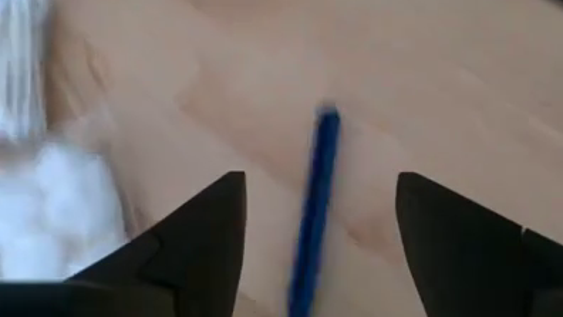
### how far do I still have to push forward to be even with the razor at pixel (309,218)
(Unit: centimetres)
7.0 cm

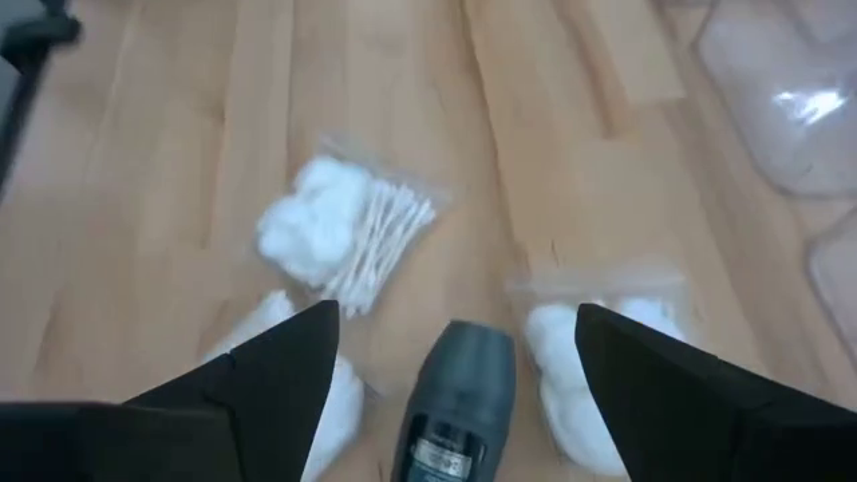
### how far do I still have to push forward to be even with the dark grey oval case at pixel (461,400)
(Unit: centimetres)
5.1 cm

